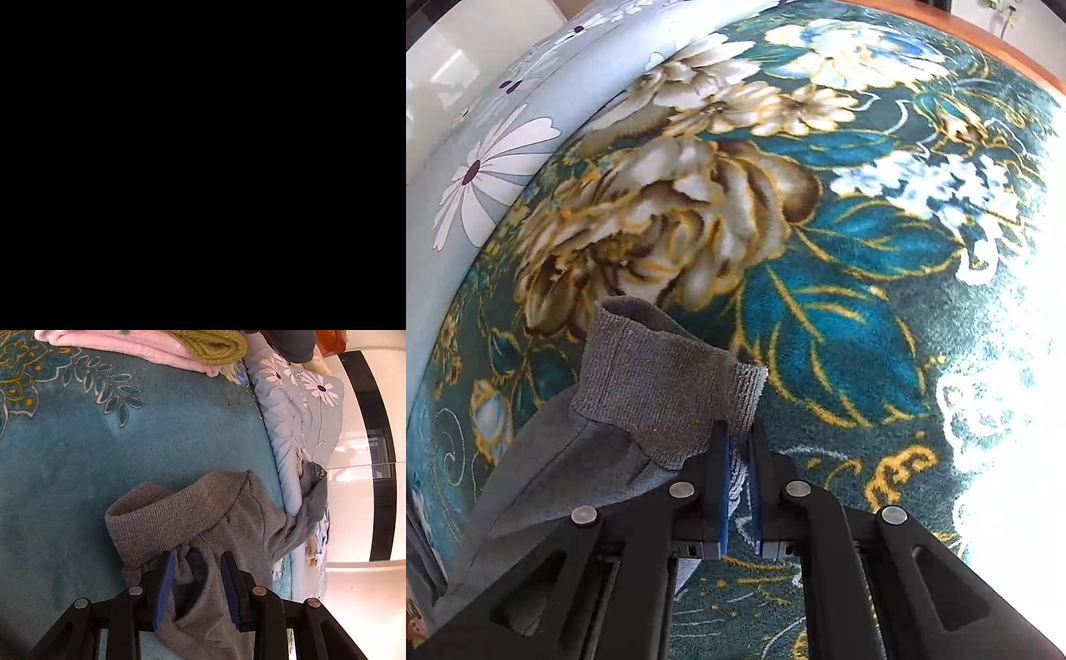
greater camera distance (the teal floral blanket seen at [42, 490], the light blue daisy-print quilt seen at [297, 410]): The light blue daisy-print quilt.
depth reading for the point at [284, 589]: 472 mm.
camera depth of the point at [118, 468]: 153 mm.
the point at [343, 504] vs the grey knit garment seen at [239, 524] farther: The point at [343, 504].
true distance the point at [343, 504] to the teal floral blanket seen at [42, 490]: 1986 mm.
